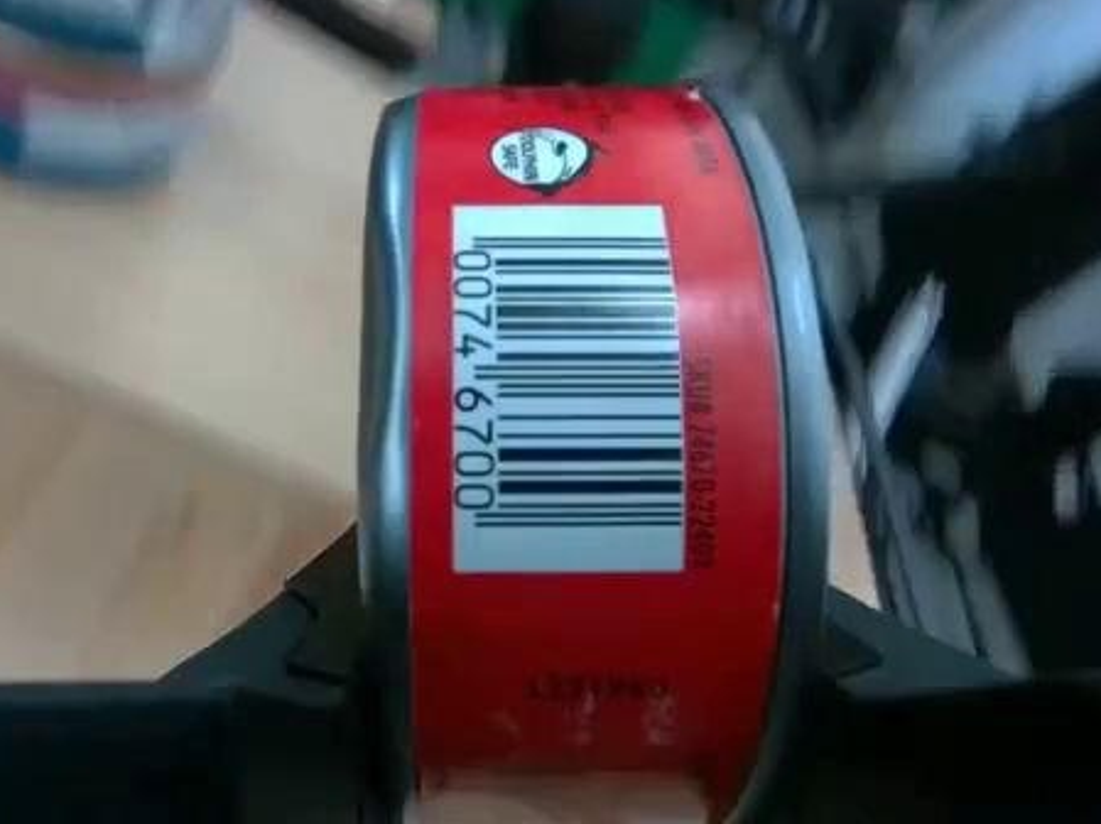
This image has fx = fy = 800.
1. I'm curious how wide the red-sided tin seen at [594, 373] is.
1.4 inches
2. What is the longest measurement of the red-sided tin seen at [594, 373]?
2.5 inches
